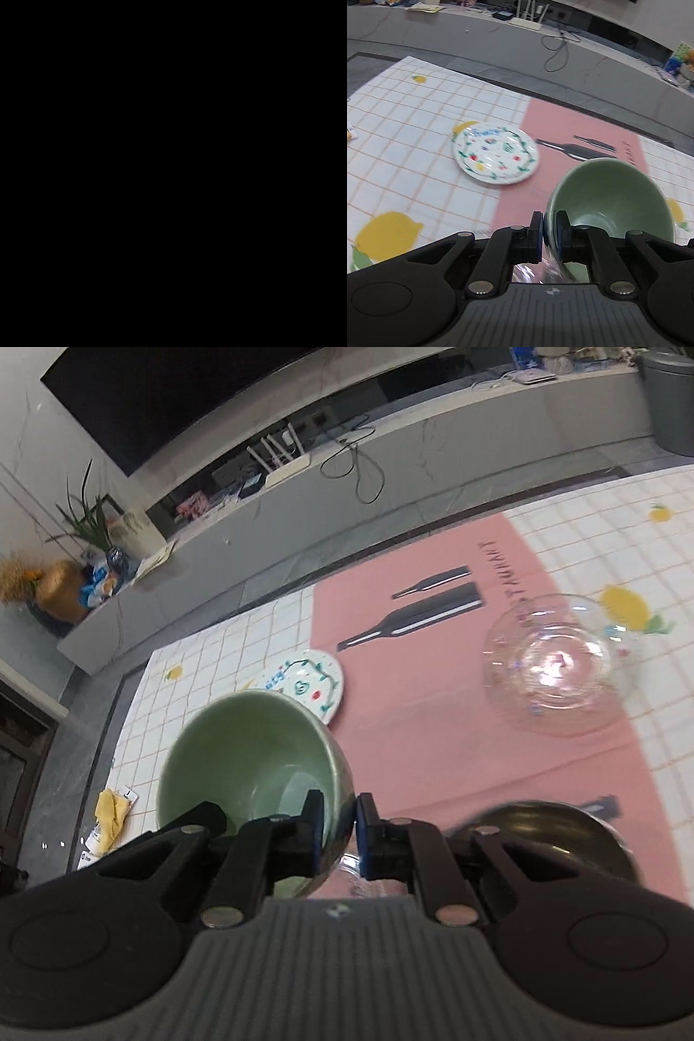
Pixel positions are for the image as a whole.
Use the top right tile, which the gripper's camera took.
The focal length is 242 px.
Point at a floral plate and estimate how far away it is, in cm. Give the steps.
Location: (496, 157)
Opposite edges: (453, 153), (539, 153)
Size in the image = 539 - 453 = 86 px
Actual size ≈ 15.2 cm
Distance = focal length × actual size / size in the image = 242 × 15.2 / 86 = 42.8 cm
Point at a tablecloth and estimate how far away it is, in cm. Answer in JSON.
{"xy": [399, 150], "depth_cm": 35.6}
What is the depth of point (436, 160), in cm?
36.8
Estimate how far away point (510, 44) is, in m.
1.37
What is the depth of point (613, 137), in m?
0.57
